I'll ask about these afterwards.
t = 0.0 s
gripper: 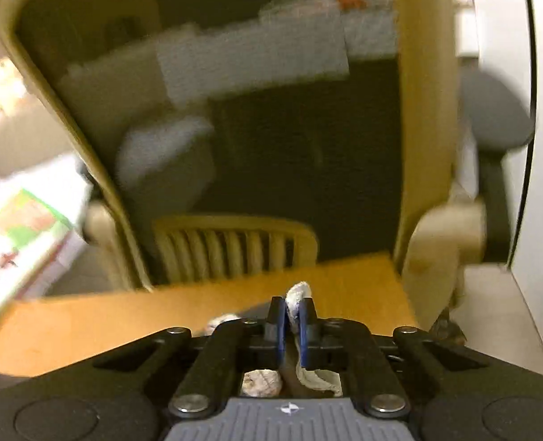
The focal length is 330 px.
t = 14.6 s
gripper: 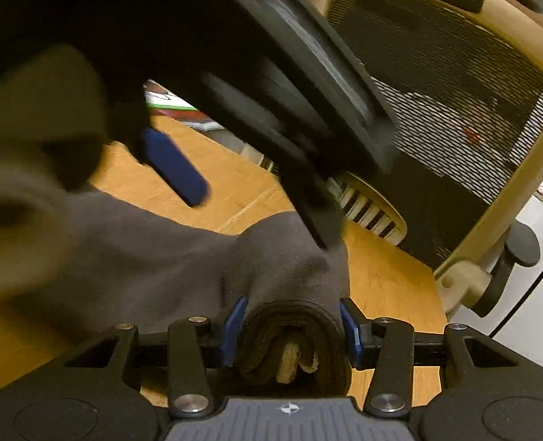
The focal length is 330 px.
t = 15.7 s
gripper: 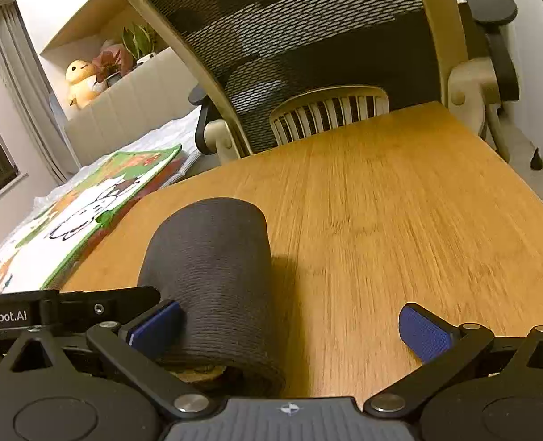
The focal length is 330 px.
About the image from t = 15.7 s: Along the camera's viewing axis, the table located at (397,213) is 225 mm out.
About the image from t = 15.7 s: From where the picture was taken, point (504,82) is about 305 mm away.
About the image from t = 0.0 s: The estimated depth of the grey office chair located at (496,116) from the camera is 242 mm.
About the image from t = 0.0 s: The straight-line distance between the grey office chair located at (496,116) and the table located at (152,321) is 365 mm.
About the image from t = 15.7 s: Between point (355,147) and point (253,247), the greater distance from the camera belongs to point (355,147).
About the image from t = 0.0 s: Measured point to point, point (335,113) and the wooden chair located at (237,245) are 159 mm apart.
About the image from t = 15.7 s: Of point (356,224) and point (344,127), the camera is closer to point (356,224).
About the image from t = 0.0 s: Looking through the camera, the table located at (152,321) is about 277 mm away.
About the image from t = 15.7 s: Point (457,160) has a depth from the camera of 247 mm.
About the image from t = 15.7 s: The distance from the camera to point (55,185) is 2342 mm.
